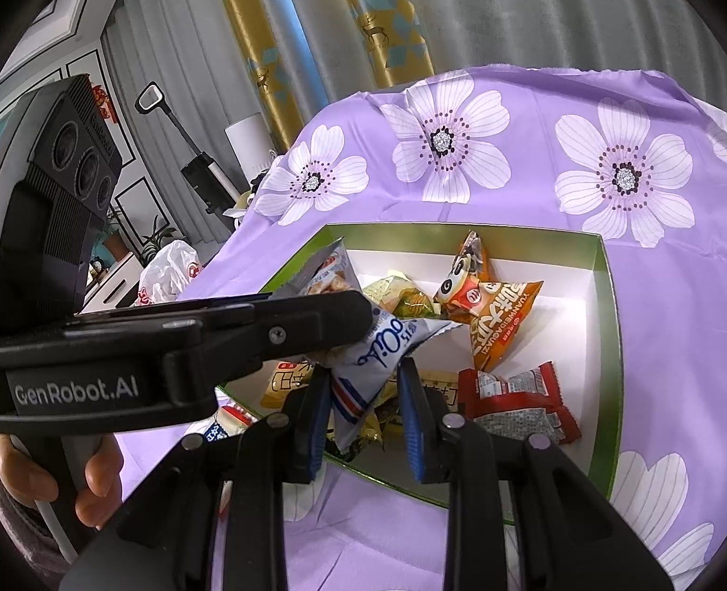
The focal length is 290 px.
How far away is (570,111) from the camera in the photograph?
0.875ft

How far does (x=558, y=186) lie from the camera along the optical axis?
1.063 feet

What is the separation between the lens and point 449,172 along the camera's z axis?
426 millimetres

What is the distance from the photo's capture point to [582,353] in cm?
17.2

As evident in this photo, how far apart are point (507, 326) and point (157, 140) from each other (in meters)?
2.228

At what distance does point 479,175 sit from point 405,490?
44.1cm

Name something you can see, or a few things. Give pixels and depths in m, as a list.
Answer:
- red packet [516,400]: 0.143 m

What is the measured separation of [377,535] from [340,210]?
454 millimetres

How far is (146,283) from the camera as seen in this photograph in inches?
25.87

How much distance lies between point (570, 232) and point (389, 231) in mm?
165

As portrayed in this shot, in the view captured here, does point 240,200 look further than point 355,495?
Yes

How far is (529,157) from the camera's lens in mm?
338

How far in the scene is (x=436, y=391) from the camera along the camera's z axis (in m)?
0.093

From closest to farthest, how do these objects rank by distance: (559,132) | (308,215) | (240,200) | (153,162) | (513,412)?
(513,412), (559,132), (308,215), (240,200), (153,162)

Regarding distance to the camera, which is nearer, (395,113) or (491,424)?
(491,424)

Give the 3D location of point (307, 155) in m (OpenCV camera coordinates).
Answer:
(-0.125, -0.307, 0.573)

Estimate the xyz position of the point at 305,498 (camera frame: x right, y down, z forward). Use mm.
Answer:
(-41, 142, 163)

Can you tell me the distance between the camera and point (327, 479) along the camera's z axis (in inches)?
6.75
